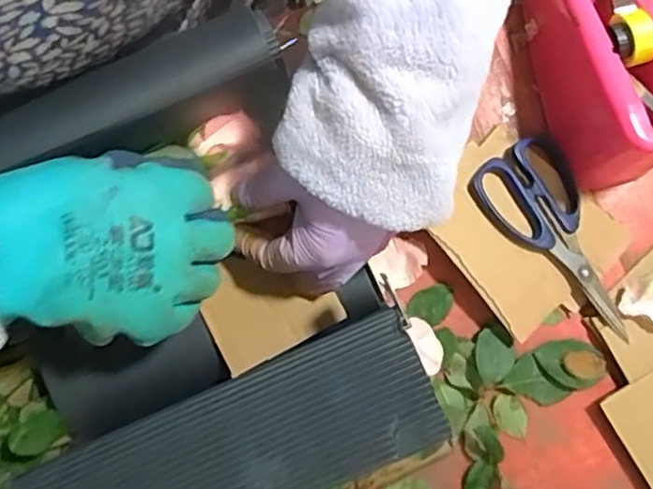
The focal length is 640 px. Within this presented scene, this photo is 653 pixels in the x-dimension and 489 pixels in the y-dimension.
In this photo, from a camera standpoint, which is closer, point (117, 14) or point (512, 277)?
point (117, 14)

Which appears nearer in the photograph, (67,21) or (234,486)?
(67,21)

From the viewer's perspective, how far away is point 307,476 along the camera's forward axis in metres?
0.317

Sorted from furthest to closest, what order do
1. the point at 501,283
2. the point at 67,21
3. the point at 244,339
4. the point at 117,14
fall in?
the point at 501,283 → the point at 244,339 → the point at 117,14 → the point at 67,21

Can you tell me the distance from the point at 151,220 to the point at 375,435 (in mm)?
149

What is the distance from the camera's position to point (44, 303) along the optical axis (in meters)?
0.303

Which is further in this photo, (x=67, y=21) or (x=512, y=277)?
(x=512, y=277)

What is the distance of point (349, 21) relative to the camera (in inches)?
11.54

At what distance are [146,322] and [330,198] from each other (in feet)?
0.365

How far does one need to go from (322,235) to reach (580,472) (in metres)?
0.308

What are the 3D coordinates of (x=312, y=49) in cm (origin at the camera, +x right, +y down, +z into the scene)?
(-0.7, -9.8, 31.5)

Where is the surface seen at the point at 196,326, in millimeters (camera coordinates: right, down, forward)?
(-82, 51, 416)

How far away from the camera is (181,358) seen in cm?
41.7

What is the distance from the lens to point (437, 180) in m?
0.320

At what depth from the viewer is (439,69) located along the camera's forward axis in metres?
0.295

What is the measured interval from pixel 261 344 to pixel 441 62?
21.0 centimetres

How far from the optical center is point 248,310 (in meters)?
0.411

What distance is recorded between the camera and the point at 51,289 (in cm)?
30.1

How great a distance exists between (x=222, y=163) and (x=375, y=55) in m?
0.137

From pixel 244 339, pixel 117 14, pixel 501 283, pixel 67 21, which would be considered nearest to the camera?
pixel 67 21

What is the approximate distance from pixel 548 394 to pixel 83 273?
356 mm

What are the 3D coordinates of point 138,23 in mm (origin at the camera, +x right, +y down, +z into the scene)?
(-106, -125, 353)

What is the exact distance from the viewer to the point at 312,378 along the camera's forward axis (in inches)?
12.97
